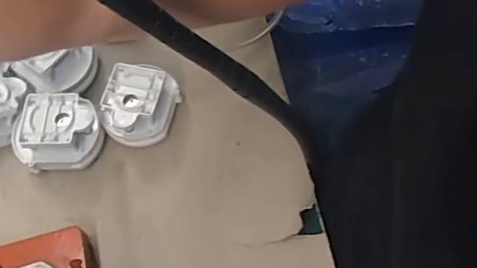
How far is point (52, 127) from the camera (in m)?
0.397
